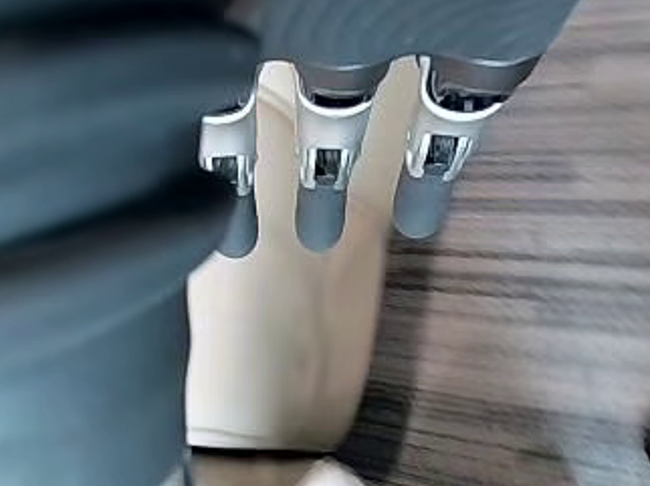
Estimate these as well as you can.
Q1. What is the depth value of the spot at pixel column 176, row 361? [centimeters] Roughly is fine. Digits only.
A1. 6

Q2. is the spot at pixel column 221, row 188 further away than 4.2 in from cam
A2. no

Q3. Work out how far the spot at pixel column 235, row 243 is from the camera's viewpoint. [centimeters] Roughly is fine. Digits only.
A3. 16

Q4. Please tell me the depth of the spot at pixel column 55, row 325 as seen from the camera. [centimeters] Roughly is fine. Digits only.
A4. 5

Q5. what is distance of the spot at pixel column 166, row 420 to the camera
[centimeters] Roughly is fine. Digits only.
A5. 6

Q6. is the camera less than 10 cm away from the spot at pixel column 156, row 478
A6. yes

